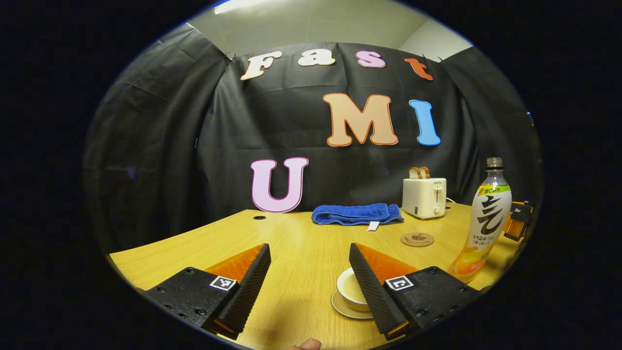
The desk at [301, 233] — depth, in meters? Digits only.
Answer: 0.415
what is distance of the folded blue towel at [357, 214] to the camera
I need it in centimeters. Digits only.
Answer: 53.2
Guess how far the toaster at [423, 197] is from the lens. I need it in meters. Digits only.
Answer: 0.423
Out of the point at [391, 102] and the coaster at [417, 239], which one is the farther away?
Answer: point at [391, 102]
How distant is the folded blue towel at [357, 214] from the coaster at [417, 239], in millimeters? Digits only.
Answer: 266
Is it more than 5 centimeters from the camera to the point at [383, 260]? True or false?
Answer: true
